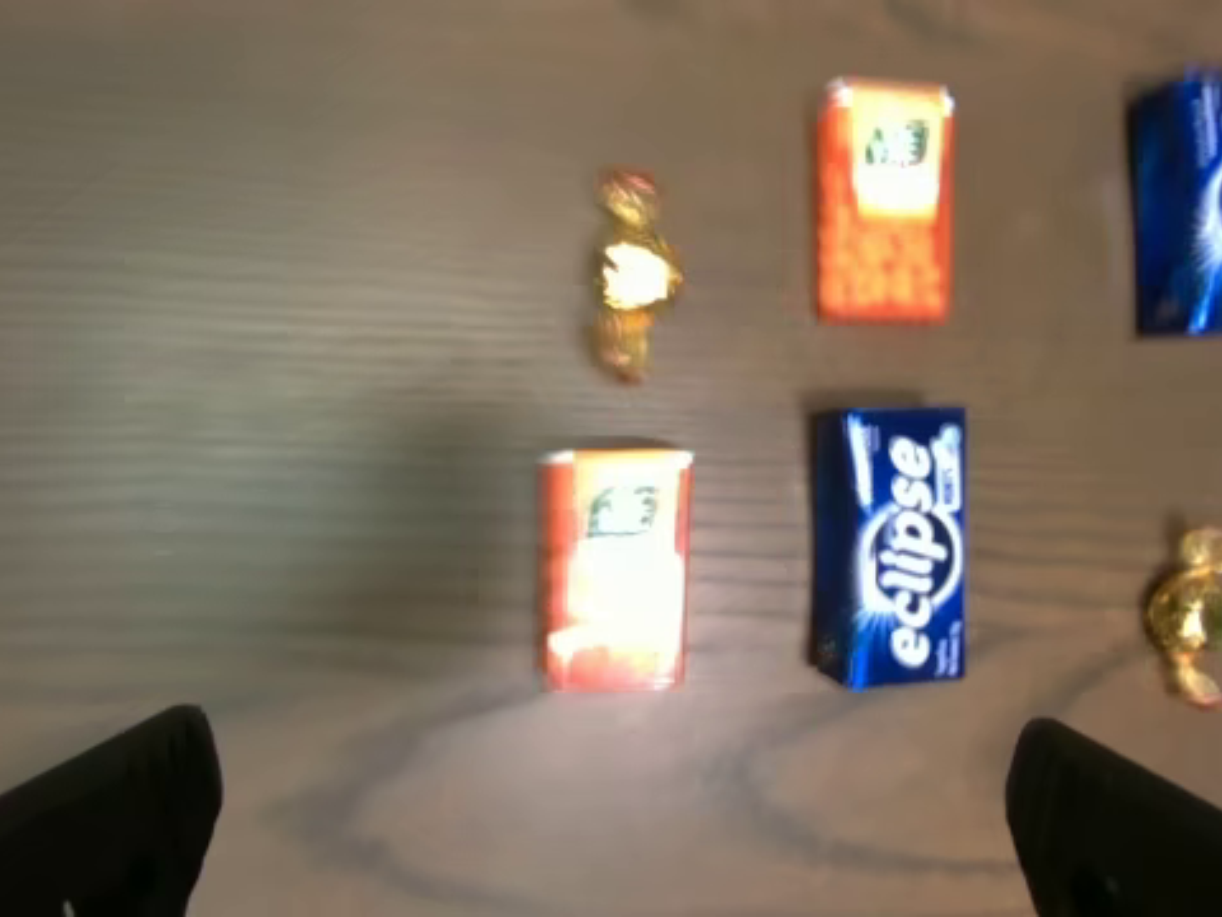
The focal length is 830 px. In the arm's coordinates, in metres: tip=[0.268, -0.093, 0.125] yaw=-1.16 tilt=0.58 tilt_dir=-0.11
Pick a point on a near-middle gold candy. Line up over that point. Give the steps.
Near-middle gold candy: at (1190, 607)
Going straight down, the gripper lands at: (475, 600)
Gap right in the image ≈ 0.231 m
Gap up in the image ≈ -0.005 m
Image right, in the arm's axes = (cos(yaw), sin(yaw)) = (cos(-1.16), sin(-1.16)) = (0.399, -0.917)
Image up, in the arm's axes = (-sin(yaw), cos(yaw)) = (0.917, 0.399)
Move = gap right × image right + gap up × image up = 0.231 × (0.399, -0.917) + (-0.005) × (0.917, 0.399) = (0.088, -0.214) m
New position = tip + move = (0.268, -0.093) + (0.088, -0.214) = (0.356, -0.307) m
Length of the move = √(0.088² + (-0.214)²) = 0.231 m
Lined up already (within 0.02 m)? 0.231 ≥ 0.02, so no
